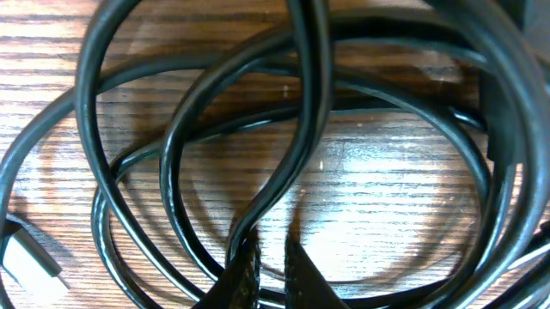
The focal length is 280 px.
Q: Taking 0.1 metres as the threshold, is point <174, 202> beyond it from the camera?
A: No
Q: If you stretched a string from point <456, 210> straight to point <125, 103>, how long would it be? No need to be exact.
A: 0.10 metres
Q: Distance between point <200, 130> and point <247, 209> please
No need to be exact.
A: 0.03 metres
